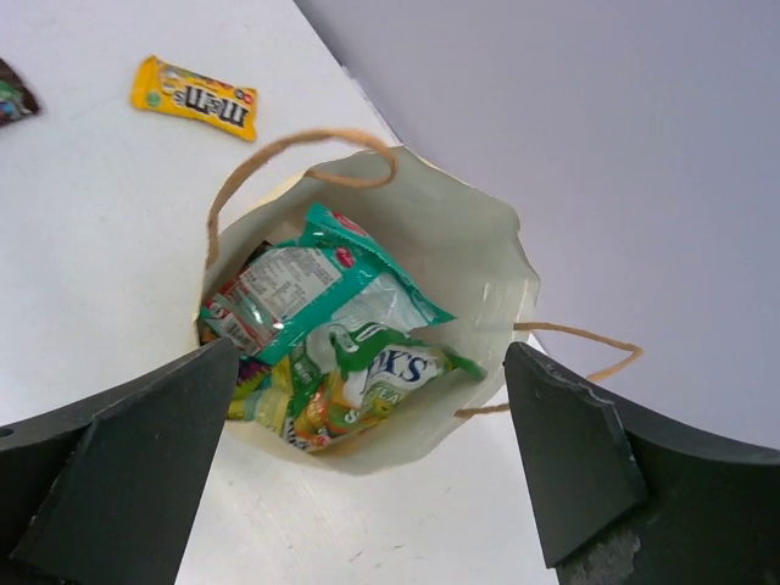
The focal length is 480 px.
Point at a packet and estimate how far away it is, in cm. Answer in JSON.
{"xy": [166, 88], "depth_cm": 52.4}
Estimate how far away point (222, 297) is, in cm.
35.8
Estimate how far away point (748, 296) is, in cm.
40.7
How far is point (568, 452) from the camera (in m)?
0.10
